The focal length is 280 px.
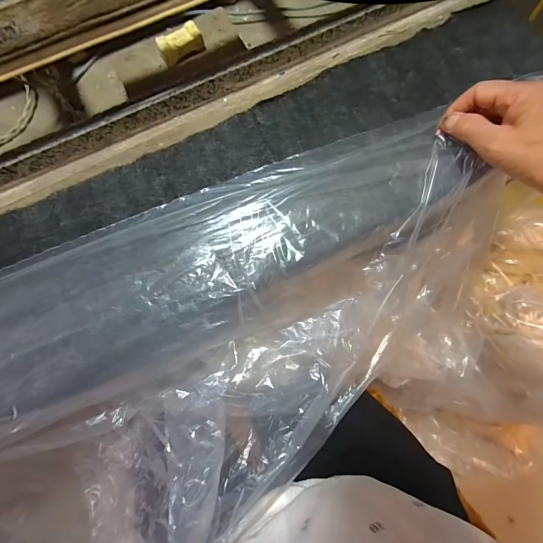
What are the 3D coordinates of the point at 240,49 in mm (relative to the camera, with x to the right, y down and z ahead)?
(-36, -254, 320)

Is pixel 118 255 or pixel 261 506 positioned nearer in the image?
pixel 118 255

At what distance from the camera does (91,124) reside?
29.7 centimetres

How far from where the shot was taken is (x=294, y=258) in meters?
0.285

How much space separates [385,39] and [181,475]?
555 mm

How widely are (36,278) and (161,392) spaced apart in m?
0.181

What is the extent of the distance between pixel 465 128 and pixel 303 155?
156 millimetres

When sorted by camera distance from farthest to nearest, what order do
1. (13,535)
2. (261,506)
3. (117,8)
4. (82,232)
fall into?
(13,535) → (261,506) → (82,232) → (117,8)

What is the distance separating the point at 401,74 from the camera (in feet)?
1.079

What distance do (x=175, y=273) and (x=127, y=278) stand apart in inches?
1.90

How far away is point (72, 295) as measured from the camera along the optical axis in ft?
0.936

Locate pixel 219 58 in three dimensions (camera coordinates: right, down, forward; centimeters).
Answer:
(-5.8, -24.1, 31.5)

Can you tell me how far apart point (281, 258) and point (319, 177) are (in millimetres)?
97

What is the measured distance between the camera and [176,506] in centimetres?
29.1

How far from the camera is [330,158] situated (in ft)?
0.996

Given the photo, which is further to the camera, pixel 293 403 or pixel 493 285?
pixel 493 285

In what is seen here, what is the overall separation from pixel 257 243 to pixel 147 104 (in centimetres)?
19.5

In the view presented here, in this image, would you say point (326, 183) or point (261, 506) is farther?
point (261, 506)

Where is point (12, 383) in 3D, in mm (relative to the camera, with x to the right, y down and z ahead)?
(-246, 106, 265)

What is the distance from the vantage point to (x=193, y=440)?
0.311 meters

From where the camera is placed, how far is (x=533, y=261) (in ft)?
2.088

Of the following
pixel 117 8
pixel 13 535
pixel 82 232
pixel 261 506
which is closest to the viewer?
pixel 117 8

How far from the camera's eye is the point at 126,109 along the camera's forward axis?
0.998 feet
